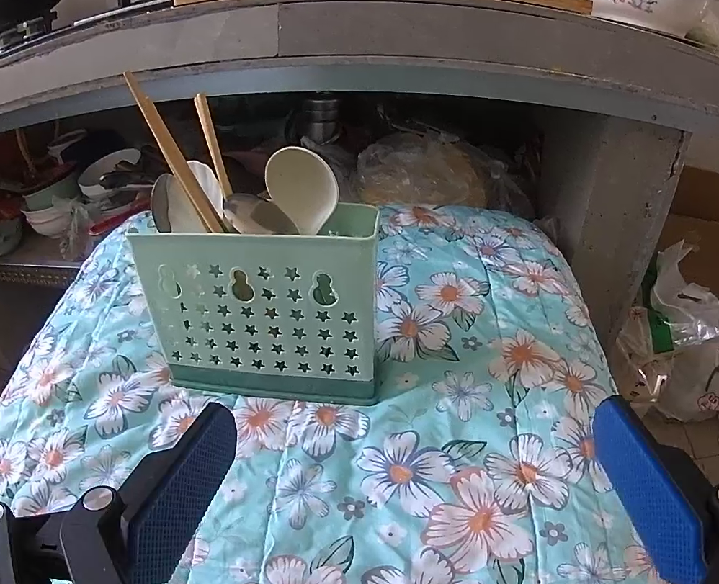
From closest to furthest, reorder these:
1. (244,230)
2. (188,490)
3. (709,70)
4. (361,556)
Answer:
1. (188,490)
2. (361,556)
3. (244,230)
4. (709,70)

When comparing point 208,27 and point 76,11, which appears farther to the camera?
point 76,11

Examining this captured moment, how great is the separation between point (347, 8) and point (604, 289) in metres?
0.531

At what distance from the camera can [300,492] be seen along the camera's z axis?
0.287 meters

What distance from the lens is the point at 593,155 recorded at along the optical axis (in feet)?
1.628

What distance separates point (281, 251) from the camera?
28.3 centimetres

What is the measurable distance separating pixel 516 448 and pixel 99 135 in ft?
4.109

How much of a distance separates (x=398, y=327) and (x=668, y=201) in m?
0.429

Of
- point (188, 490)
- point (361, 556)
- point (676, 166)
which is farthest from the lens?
point (676, 166)

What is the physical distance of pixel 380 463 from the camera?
30.2 centimetres

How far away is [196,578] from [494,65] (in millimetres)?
502

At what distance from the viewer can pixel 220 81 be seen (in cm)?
45.1

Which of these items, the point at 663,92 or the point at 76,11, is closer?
the point at 663,92

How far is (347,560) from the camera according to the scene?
246 mm

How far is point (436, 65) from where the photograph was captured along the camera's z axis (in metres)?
0.392

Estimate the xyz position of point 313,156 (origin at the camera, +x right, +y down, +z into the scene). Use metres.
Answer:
(-0.032, -0.090, 0.288)

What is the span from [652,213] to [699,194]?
0.730m

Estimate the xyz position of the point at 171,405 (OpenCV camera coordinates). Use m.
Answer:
(-0.161, 0.095, 0.345)

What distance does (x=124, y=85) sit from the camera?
0.437 metres

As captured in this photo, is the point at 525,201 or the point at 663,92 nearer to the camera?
the point at 663,92

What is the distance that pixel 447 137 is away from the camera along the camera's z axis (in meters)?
0.638

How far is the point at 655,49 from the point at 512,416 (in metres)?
0.404

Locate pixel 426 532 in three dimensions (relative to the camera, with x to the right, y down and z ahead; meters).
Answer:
(0.040, 0.157, 0.255)
